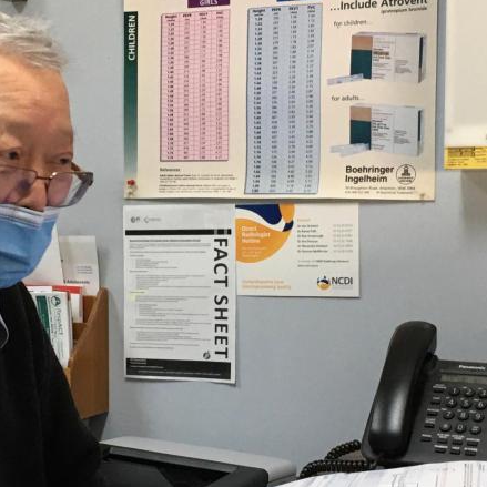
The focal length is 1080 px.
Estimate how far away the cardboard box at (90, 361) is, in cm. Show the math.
Endpoints: (87, 295), (87, 420)
Real span ≈ 22.5 cm
Apparent span = 420 - 295 = 125 px
Distance from the camera = focal length × real span / apparent span = 1080 × 22.5 / 125 = 194.4 cm
